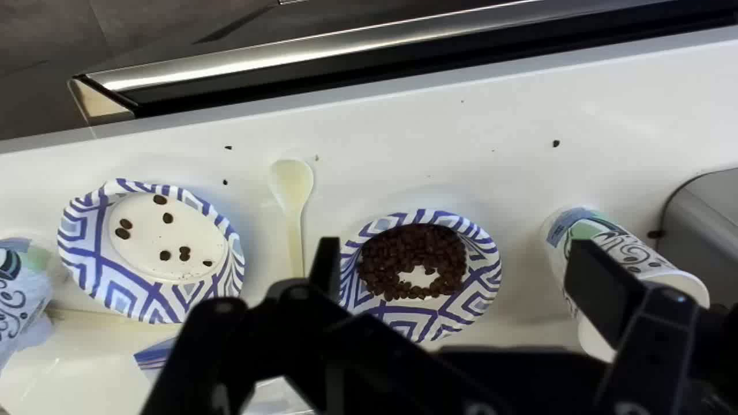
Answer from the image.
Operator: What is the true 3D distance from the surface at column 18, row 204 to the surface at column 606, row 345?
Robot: 47.9 cm
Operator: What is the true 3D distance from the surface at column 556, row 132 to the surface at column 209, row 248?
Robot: 30.9 cm
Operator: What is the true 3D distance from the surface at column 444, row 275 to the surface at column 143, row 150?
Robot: 27.7 cm
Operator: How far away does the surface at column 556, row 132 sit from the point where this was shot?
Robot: 33.3 cm
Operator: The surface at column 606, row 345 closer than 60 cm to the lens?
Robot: yes
